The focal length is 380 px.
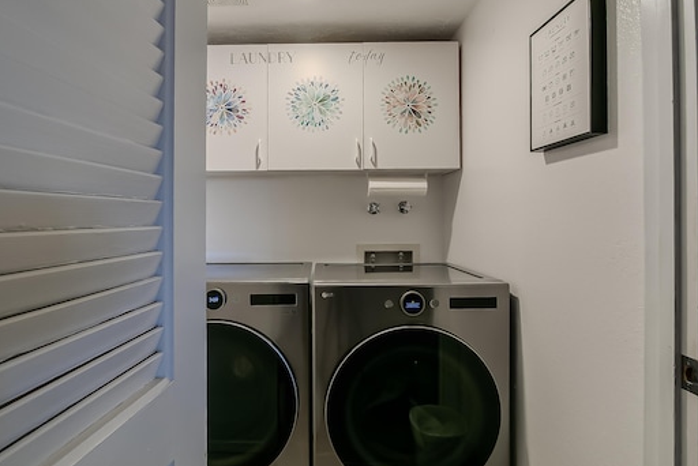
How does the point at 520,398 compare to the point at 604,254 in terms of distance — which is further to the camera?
the point at 520,398

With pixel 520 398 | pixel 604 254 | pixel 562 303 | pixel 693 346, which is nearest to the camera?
pixel 693 346

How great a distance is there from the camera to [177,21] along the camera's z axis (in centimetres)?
54

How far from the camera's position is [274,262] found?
2119 mm

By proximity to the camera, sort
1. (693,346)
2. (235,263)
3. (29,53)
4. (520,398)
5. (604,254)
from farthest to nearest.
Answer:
(235,263)
(520,398)
(604,254)
(693,346)
(29,53)

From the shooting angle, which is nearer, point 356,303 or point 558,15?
point 558,15

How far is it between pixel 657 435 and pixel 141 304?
0.95 metres

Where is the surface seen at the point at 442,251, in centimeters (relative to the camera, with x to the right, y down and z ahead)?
(51, 9, 216)

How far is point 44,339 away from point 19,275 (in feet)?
0.24

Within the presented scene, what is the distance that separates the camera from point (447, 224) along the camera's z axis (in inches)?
83.0

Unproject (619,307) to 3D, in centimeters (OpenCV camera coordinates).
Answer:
(60, 16, 91)

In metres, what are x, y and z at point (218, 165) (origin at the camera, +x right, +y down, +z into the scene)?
(-0.64, -0.33, 1.78)

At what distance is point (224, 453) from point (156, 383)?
3.81 feet

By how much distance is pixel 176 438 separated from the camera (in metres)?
0.58

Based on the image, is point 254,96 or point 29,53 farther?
point 254,96

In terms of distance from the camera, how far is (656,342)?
78cm

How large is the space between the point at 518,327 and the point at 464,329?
0.18 meters

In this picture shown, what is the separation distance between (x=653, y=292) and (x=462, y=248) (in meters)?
1.12

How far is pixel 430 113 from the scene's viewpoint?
5.99 feet

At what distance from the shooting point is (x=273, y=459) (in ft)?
4.88

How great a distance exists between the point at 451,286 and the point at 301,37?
1398mm

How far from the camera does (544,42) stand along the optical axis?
1111mm

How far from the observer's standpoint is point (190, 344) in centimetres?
62
